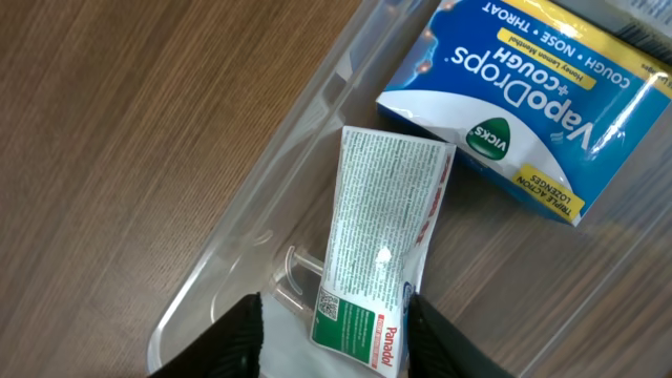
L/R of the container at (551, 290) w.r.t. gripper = Right.
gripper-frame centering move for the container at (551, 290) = Right 12.4 cm / down 6.5 cm.
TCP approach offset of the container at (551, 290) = 7.8 cm.
